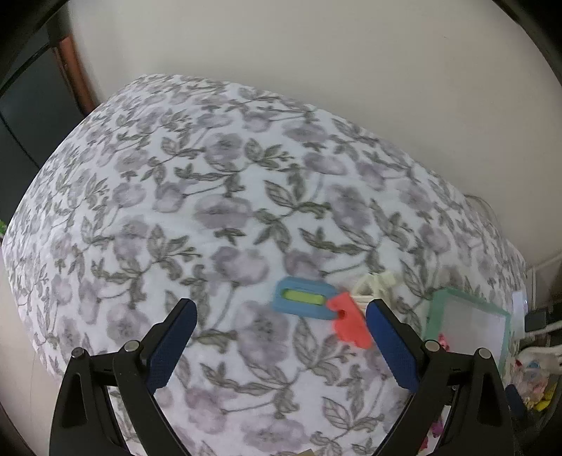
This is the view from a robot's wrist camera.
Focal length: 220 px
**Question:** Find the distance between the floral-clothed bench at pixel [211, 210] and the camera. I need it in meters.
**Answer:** Looks like 0.263 meters.

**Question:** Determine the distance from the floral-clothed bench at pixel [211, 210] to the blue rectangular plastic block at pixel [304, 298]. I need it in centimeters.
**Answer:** Around 15.6 centimeters.

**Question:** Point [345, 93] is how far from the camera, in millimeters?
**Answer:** It's about 333 millimeters away.

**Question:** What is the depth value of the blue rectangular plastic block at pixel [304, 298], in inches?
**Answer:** Roughly 8.6 inches from the viewpoint.

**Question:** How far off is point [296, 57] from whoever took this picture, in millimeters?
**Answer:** Its depth is about 307 millimeters.

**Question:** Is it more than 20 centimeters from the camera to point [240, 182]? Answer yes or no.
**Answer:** Yes

